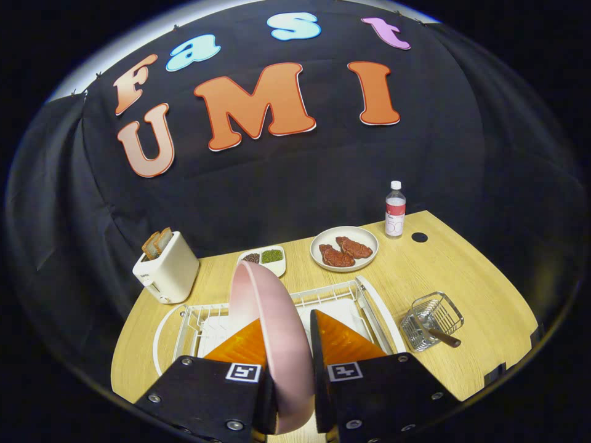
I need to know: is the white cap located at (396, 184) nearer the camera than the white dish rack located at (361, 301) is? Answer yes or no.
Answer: no
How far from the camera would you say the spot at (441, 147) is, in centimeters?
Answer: roughly 56.4 centimetres
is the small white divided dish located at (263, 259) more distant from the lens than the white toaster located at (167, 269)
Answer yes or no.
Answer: yes
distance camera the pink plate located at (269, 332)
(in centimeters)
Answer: roughly 8.7 centimetres
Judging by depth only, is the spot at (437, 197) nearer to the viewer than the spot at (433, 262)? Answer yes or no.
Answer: no
